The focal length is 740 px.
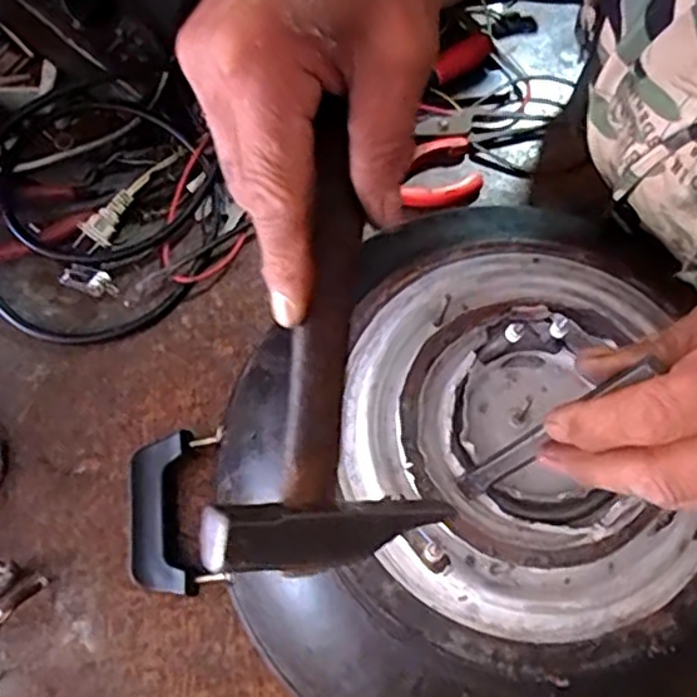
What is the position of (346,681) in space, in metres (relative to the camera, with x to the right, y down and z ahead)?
(-0.001, 0.168, 0.374)

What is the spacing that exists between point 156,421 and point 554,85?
0.419 meters

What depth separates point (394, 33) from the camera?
0.234 m

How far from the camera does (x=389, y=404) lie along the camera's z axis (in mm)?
381

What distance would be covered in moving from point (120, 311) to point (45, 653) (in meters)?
0.239

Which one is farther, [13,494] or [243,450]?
[13,494]

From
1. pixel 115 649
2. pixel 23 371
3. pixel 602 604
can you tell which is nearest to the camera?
pixel 602 604

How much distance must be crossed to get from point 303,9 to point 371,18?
2.4 centimetres

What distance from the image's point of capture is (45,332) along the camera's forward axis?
0.550 meters

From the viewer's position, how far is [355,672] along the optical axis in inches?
14.50

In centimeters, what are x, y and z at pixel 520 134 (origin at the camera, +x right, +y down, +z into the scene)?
(14.0, -17.3, 60.0)

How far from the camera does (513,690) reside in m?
0.350

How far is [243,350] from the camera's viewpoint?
545 millimetres

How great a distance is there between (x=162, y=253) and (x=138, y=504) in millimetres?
191

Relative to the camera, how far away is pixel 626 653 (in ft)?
1.147

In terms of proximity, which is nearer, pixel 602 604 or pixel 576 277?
pixel 602 604

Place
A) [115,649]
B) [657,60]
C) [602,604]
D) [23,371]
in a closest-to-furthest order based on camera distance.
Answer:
[602,604], [657,60], [115,649], [23,371]

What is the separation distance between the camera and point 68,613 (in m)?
0.485

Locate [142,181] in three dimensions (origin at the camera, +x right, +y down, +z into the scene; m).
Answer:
(-0.157, -0.127, 0.563)

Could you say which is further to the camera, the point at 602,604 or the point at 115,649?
the point at 115,649

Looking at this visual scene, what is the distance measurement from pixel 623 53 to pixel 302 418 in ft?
0.982

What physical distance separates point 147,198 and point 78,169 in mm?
62

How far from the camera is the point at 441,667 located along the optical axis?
0.352 metres
